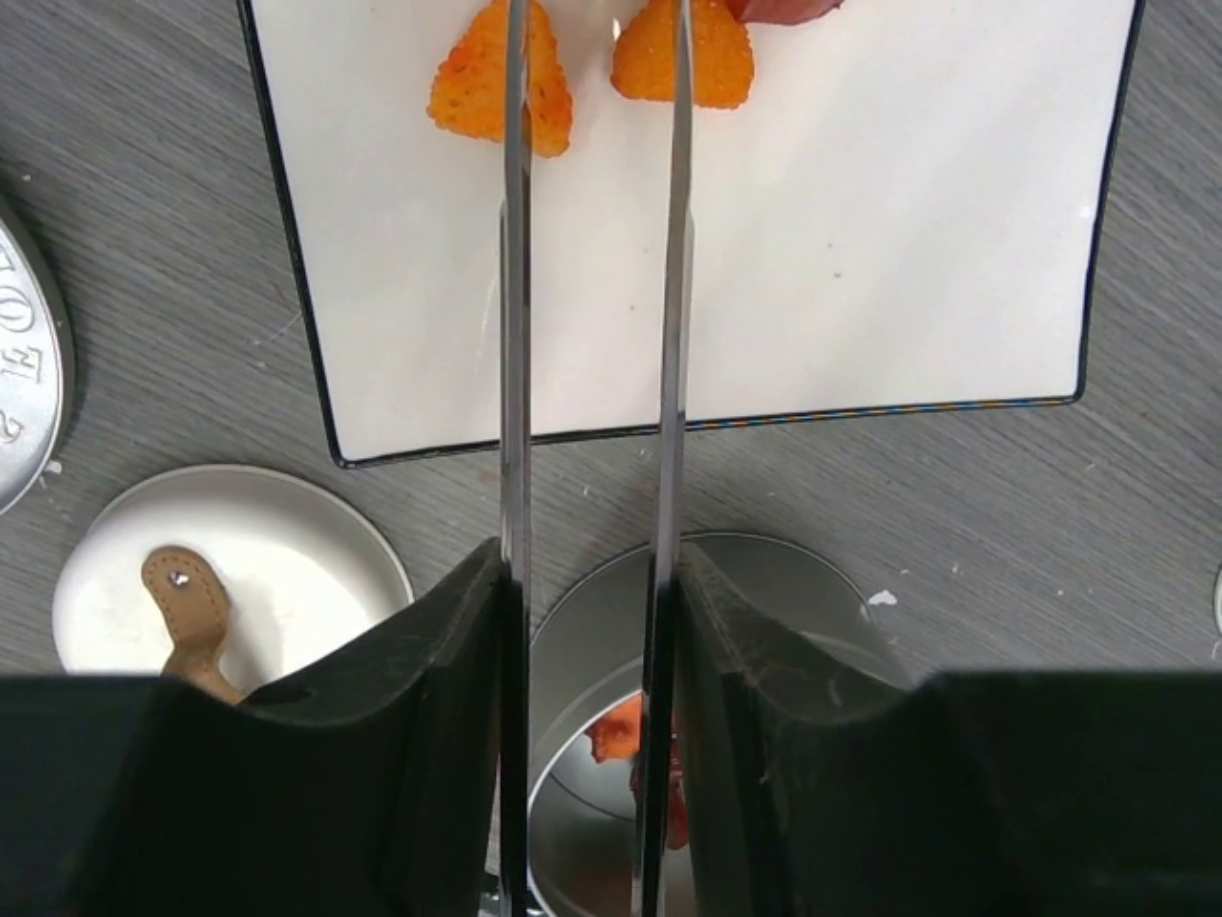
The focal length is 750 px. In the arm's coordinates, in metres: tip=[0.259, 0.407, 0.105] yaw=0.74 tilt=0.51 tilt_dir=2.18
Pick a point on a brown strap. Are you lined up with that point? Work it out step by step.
Brown strap: at (184, 587)
Going straight down, the gripper lands at: (575, 440)
Offset right in the picture ~ -0.116 m
Offset up in the picture ~ -0.041 m
Picture right, in the arm's axes = (cos(yaw), sin(yaw)) = (cos(0.74), sin(0.74)) = (0.738, 0.674)
Picture up, in the arm's axes = (-sin(yaw), cos(yaw)) = (-0.674, 0.738)
Move = offset right * picture right + offset up * picture up = -0.116 * (0.738, 0.674) + (-0.041) * (-0.674, 0.738) = (-0.058, -0.108) m
Goal = tip + move = (0.259, 0.407) + (-0.058, -0.108) = (0.201, 0.299) m
Distance to move = sqrt((-0.058)**2 + (-0.108)**2) = 0.123 m
Lined up (within 0.02 m)? 0.123 >= 0.02, so no
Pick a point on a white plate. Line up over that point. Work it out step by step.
White plate: at (302, 564)
Going straight down, the gripper lands at: (575, 440)
Offset right in the picture ~ -0.082 m
Offset up in the picture ~ -0.036 m
Picture right, in the arm's axes = (cos(yaw), sin(yaw)) = (cos(0.74), sin(0.74)) = (0.738, 0.674)
Picture up, in the arm's axes = (-sin(yaw), cos(yaw)) = (-0.674, 0.738)
Move = offset right * picture right + offset up * picture up = -0.082 * (0.738, 0.674) + (-0.036) * (-0.674, 0.738) = (-0.036, -0.082) m
Goal = tip + move = (0.259, 0.407) + (-0.036, -0.082) = (0.223, 0.325) m
Distance to move = sqrt((-0.036)**2 + (-0.082)**2) = 0.090 m
Lined up already (within 0.02 m)? 0.090 >= 0.02, so no
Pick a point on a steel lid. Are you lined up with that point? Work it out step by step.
Steel lid: at (35, 335)
Going straight down, the gripper lands at: (575, 440)
Offset right in the picture ~ -0.152 m
Offset up in the picture ~ 0.029 m
Picture right, in the arm's axes = (cos(yaw), sin(yaw)) = (cos(0.74), sin(0.74)) = (0.738, 0.674)
Picture up, in the arm's axes = (-sin(yaw), cos(yaw)) = (-0.674, 0.738)
Move = offset right * picture right + offset up * picture up = -0.152 * (0.738, 0.674) + 0.029 * (-0.674, 0.738) = (-0.132, -0.081) m
Goal = tip + move = (0.259, 0.407) + (-0.132, -0.081) = (0.127, 0.326) m
Distance to move = sqrt((-0.132)**2 + (-0.081)**2) = 0.155 m
Lined up (within 0.02 m)? 0.155 >= 0.02, so no
